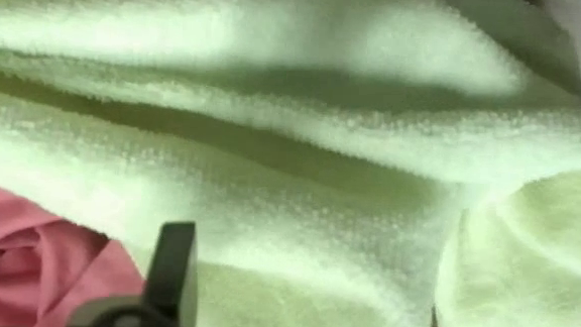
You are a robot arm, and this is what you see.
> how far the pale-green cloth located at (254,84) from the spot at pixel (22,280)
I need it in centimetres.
12.5 cm
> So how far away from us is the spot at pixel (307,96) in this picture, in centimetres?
Roughly 19.1 cm from the viewpoint.
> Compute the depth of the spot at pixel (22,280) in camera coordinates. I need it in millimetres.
259 mm, roughly.
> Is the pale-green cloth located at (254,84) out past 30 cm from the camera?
nope
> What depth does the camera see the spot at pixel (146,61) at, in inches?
I'd estimate 7.6 in.
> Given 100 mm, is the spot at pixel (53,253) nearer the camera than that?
nope
